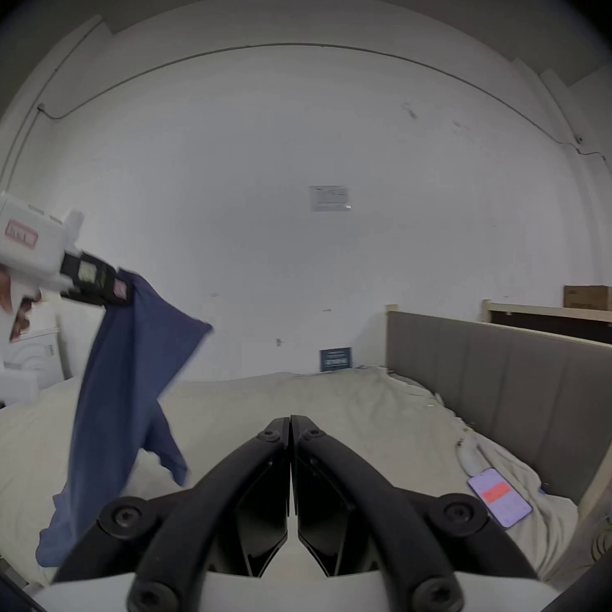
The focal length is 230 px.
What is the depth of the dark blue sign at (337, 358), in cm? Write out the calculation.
True size: about 17.6 cm
Endpoints: (320, 360), (351, 358)
Size in the image = sqrt((351 - 320)^2 + (360 - 358)^2) = 31 px
Depth = focal length * true size / size in the image = 230 * 17.6 / 31 = 130.6 cm
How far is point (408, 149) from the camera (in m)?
1.196
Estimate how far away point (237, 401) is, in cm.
90.2
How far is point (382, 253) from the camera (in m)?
1.248
